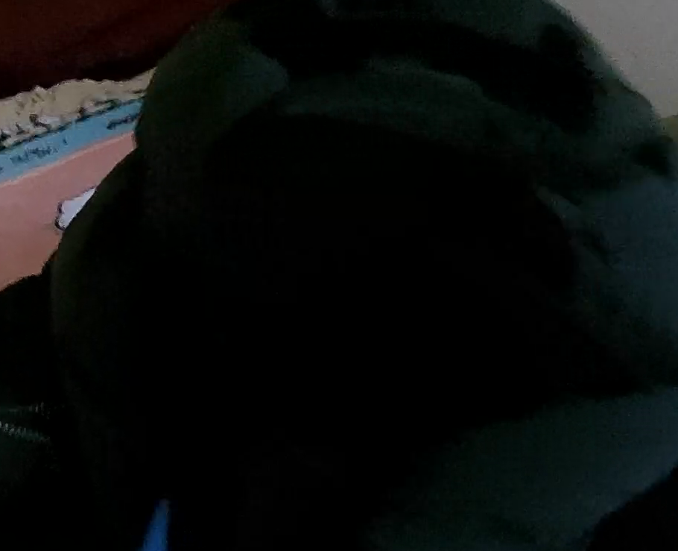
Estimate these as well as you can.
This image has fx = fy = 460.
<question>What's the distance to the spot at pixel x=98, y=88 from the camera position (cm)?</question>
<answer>Roughly 109.9 centimetres</answer>
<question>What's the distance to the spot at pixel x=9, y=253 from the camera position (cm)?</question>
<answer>Roughly 40.8 centimetres</answer>
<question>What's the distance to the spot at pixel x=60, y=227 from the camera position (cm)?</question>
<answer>Roughly 45.9 centimetres</answer>
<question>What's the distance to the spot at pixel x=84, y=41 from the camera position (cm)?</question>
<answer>Roughly 111.2 centimetres</answer>
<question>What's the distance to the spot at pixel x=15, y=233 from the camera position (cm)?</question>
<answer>Roughly 45.2 centimetres</answer>
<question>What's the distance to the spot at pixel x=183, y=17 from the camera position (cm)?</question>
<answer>Roughly 123.9 centimetres</answer>
